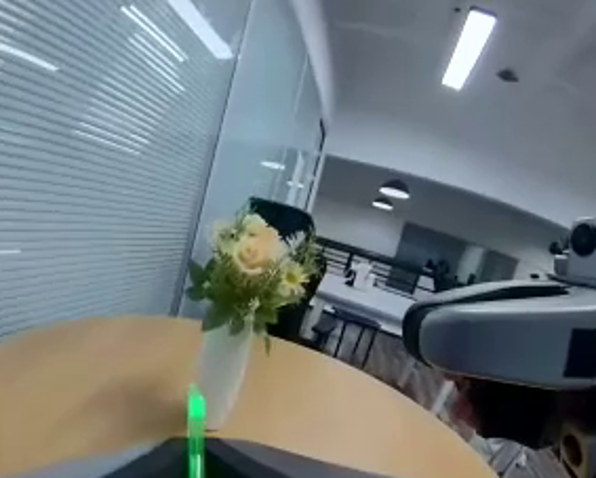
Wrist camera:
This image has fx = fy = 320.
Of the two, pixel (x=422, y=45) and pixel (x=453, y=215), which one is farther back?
Pixel (x=453, y=215)
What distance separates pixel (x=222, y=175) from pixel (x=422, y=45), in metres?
3.15 m
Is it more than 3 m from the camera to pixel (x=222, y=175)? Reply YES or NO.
NO
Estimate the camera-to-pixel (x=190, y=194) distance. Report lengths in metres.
1.21 m
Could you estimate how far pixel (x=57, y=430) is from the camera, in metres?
0.28 m
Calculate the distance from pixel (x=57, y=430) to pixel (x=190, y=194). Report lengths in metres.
1.03 m
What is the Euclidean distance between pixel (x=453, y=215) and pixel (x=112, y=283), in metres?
5.95 m
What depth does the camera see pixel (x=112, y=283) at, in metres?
0.87 m
